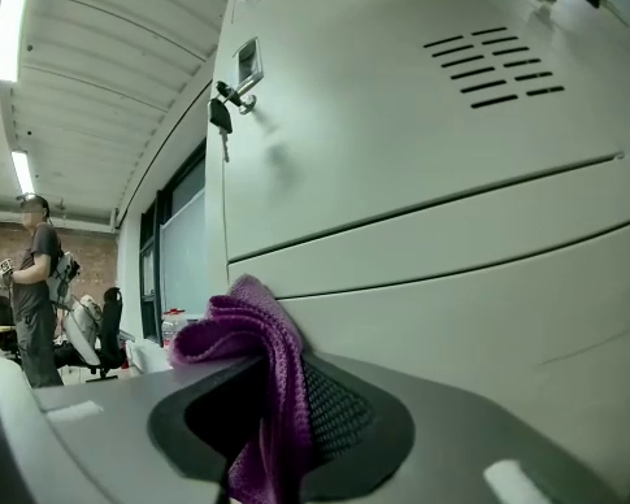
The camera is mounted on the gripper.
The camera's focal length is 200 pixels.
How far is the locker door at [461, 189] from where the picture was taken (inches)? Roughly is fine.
3 inches
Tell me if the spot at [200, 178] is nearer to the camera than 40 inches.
no
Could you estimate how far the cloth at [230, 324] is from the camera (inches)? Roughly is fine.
4 inches
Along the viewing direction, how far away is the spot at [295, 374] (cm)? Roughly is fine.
9 centimetres
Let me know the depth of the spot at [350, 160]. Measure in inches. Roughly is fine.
4 inches
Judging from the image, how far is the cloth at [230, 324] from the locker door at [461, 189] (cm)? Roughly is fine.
13 centimetres
